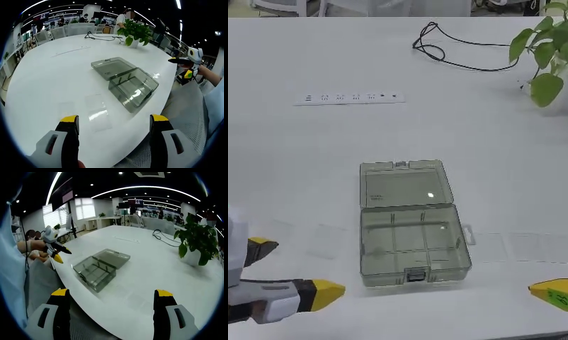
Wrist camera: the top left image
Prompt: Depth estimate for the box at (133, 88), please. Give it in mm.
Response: 271

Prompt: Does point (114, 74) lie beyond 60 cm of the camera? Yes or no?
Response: No

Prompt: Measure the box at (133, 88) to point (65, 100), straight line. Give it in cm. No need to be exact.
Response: 24

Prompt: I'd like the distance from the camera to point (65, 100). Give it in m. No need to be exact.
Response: 0.18

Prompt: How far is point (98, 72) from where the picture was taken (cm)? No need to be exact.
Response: 25

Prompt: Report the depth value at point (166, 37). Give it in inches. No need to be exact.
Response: 143

